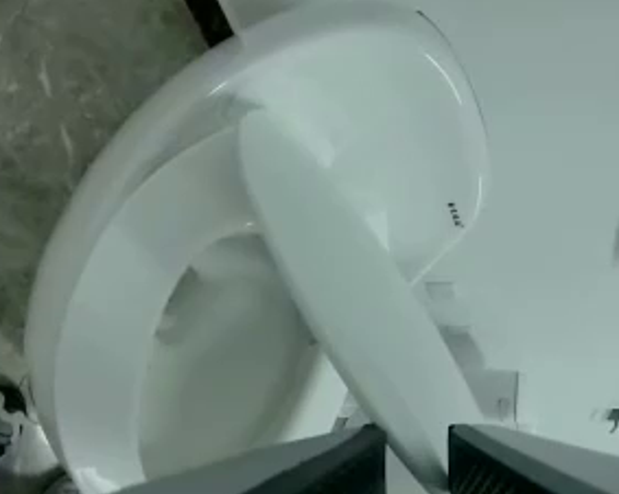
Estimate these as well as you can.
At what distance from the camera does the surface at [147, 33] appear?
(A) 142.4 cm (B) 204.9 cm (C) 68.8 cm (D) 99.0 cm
(C)
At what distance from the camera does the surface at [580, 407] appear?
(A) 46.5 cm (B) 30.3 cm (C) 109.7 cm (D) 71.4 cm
(C)
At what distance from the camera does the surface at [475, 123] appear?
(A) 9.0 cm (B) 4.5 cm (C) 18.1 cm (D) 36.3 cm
(D)
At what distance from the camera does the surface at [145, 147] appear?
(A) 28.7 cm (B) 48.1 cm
(A)
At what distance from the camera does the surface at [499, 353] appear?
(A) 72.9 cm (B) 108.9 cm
(B)
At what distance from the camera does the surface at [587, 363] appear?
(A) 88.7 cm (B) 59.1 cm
(A)
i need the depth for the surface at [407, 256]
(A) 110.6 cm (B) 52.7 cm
(B)
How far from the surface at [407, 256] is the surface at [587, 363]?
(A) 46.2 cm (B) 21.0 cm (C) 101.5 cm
(C)
